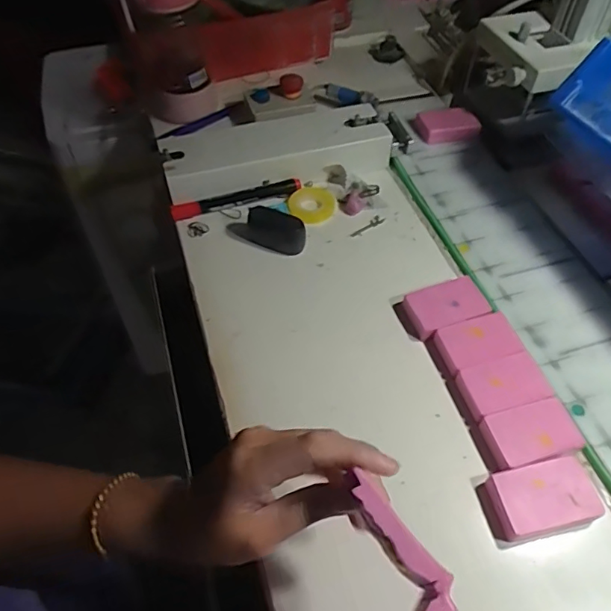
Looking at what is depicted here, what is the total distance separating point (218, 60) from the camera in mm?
698

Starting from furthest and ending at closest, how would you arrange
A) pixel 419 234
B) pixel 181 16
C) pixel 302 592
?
pixel 181 16
pixel 419 234
pixel 302 592

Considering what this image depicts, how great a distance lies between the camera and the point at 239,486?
27.3 centimetres

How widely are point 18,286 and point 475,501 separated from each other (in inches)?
58.83

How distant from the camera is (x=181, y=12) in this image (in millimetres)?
596

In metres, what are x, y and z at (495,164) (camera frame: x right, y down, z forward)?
(0.229, -0.169, 0.615)

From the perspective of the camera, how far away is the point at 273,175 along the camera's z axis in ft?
1.886

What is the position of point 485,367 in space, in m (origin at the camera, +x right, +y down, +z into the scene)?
(0.151, 0.052, 0.428)

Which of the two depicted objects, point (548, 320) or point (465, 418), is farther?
point (548, 320)

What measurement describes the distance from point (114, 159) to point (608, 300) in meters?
0.704

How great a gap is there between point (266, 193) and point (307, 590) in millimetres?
395

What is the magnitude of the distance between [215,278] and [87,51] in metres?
0.715

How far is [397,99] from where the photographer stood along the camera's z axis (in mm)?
715

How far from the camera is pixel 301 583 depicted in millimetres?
349

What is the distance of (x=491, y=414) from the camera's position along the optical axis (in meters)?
0.409

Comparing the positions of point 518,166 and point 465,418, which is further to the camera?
point 518,166

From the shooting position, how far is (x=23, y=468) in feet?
1.172

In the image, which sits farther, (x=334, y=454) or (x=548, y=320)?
(x=548, y=320)

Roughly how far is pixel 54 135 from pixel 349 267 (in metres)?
0.529

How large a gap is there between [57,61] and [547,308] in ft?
3.083

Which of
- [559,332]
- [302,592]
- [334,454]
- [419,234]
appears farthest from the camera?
[419,234]

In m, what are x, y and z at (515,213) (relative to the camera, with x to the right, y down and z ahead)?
(0.233, -0.102, 0.566)

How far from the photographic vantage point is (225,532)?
0.920ft
